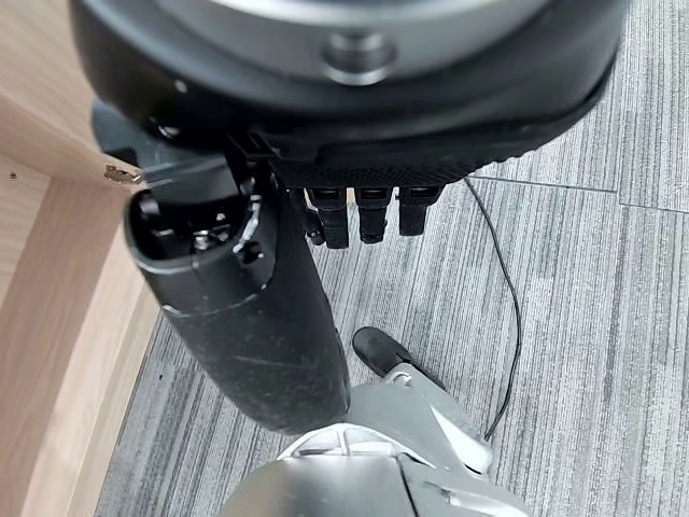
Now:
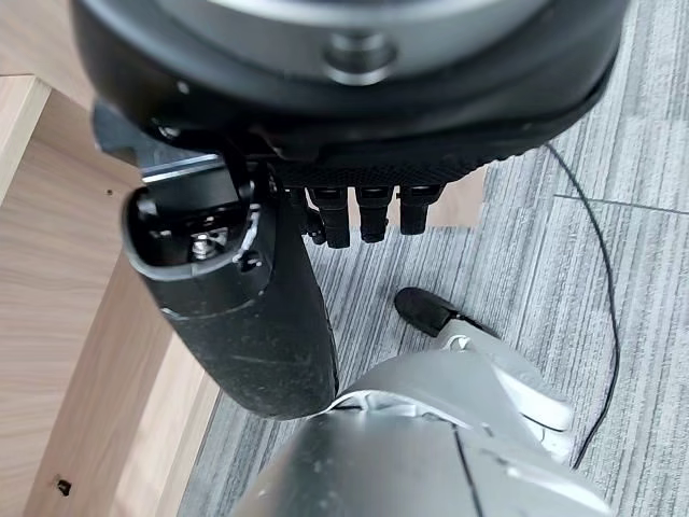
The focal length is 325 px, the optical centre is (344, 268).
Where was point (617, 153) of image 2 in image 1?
hidden
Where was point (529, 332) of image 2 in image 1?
[418, 288]
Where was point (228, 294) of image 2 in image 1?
on the gripper
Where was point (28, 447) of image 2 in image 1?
out of view
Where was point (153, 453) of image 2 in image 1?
[69, 435]
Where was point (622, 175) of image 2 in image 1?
hidden
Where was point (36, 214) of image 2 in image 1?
out of view
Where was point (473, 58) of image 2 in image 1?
on the gripper
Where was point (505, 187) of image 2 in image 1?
hidden
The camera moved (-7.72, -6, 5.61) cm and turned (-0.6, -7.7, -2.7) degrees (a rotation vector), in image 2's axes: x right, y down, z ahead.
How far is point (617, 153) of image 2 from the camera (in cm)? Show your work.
Same point in image 1: hidden, so can't triangulate
Depth ≈ 51.3 cm
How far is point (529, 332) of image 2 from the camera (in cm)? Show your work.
Same point in image 1: (418, 288)
Lens distortion: small
Without the rotation = (418, 288) rotated by (0.6, 7.7, 2.7) degrees = (465, 290)
Parallax in x = 465 - 529 = -64 px
Pixels from centre = 465 - 344 = 121 px
Depth = (focal length * move right - pixels from centre * move ahead) / parallax = (325 * (-7.72) - 121 * 5.61) / (-64) = (-2509 - 678.81) / (-64) = -3187.81 / (-64) = 49.8 cm
